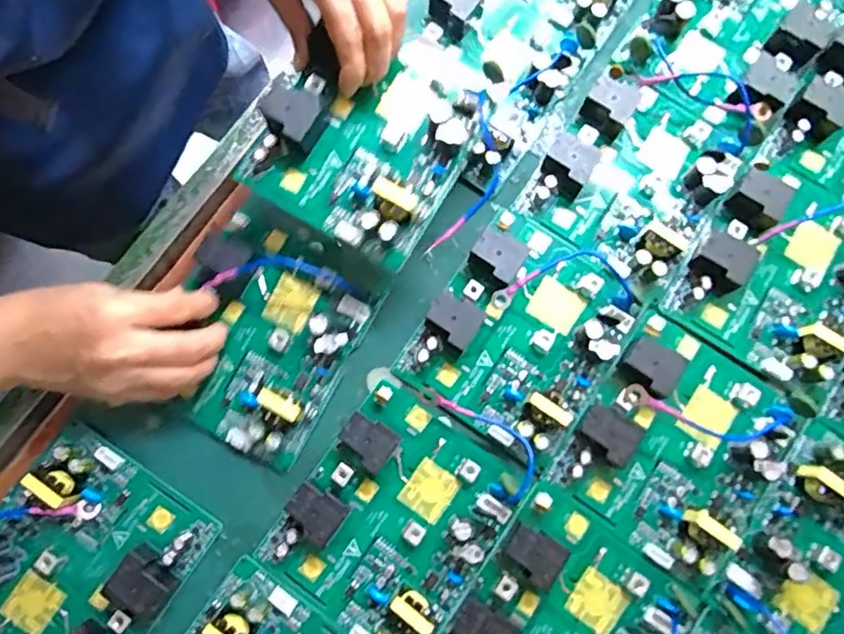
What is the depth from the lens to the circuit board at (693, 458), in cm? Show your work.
Opposite edges: (744, 368), (630, 546)
True size parallel to the image plane: about 12.6 cm
Size in the image = sqrt((744 - 630)^2 + (546 - 368)^2) = 211 px
Focal length: about 560 px
Depth = focal length * true size / size in the image = 560 * 12.6 / 211 = 33.4 cm
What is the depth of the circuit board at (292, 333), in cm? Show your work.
Opposite edges: (316, 242), (210, 433)
True size parallel to the image plane: about 13.6 cm
Size in the image = sqrt((316 - 210)^2 + (433 - 242)^2) = 218 px
Depth = focal length * true size / size in the image = 560 * 13.6 / 218 = 34.9 cm
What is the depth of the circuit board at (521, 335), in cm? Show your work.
Opposite edges: (596, 248), (487, 415)
True size parallel to the image plane: about 12.4 cm
Size in the image = sqrt((596 - 487)^2 + (415 - 248)^2) = 199 px
Depth = focal length * true size / size in the image = 560 * 12.4 / 199 = 34.9 cm
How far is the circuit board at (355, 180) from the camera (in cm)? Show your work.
Opposite edges: (257, 143), (416, 245)
True size parallel to the image plane: about 10.9 cm
Size in the image = sqrt((416 - 257)^2 + (245 - 143)^2) = 189 px
Depth = focal length * true size / size in the image = 560 * 10.9 / 189 = 32.3 cm
